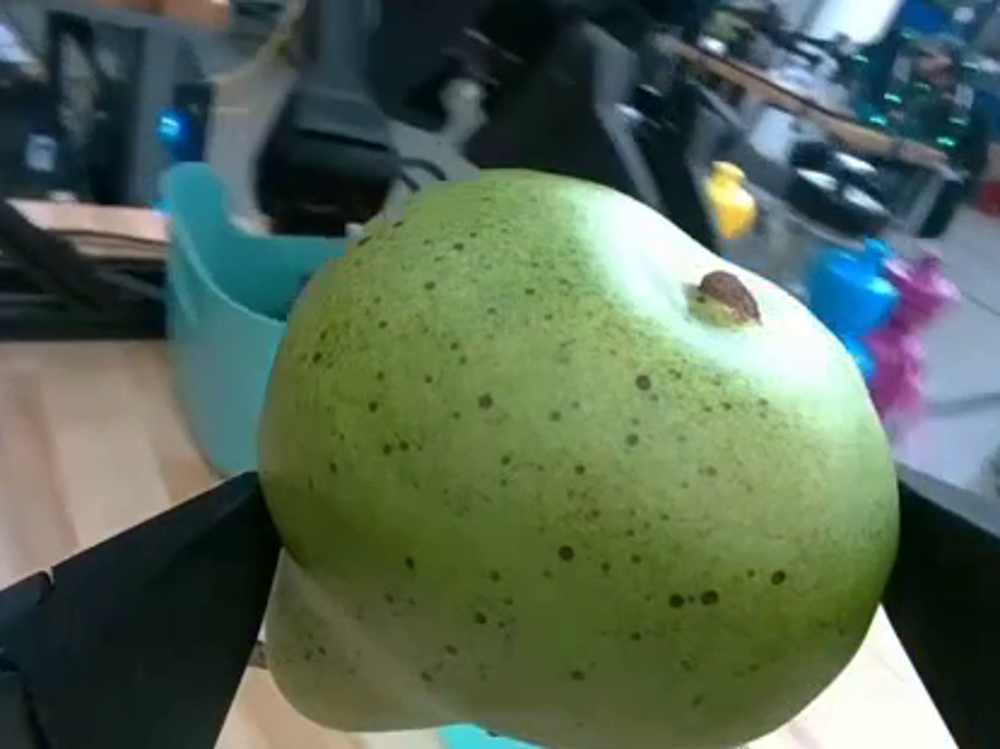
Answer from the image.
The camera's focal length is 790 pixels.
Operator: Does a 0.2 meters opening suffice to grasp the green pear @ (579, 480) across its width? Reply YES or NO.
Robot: YES.
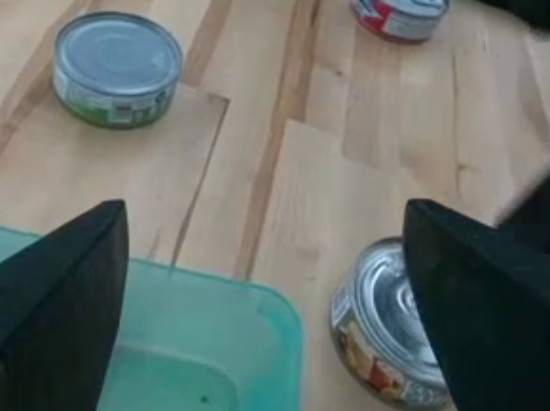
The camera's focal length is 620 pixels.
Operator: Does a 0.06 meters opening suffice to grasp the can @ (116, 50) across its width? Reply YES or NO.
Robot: NO.
